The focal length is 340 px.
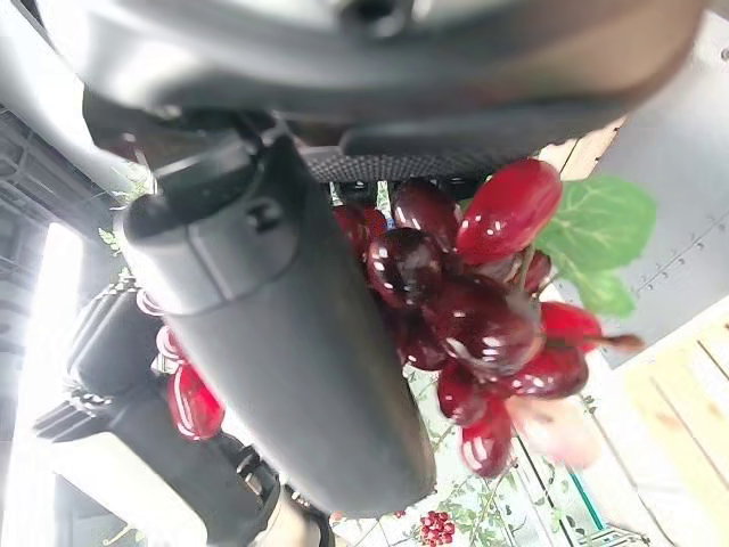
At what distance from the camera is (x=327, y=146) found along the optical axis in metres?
0.06

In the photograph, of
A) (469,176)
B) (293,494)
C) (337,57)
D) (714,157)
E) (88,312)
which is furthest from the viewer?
(714,157)

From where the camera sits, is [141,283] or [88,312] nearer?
[141,283]

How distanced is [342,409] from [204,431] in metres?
0.08

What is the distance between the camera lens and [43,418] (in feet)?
0.48

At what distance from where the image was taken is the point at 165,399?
14.1 centimetres

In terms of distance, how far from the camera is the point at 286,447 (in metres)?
0.07

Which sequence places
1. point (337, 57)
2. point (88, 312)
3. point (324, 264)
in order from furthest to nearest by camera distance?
point (88, 312), point (324, 264), point (337, 57)

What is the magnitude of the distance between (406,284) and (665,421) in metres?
0.74

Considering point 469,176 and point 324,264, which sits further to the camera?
point 469,176

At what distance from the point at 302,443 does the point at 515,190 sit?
7.2cm

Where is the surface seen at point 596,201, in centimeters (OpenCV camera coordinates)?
(7.9, -2.8, 11.5)

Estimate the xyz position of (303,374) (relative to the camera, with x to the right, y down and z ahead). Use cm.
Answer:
(-1.1, 1.7, 6.4)

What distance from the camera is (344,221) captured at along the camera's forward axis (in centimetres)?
10.9

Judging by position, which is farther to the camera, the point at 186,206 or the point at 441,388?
the point at 441,388

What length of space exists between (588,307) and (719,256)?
558mm

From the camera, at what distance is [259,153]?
0.183 ft

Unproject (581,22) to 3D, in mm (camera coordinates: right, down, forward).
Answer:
(27, -32, 41)

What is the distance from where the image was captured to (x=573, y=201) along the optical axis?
4.52 inches

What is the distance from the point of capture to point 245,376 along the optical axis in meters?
0.06

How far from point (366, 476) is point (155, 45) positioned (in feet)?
0.28

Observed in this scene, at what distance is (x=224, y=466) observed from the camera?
0.507 ft
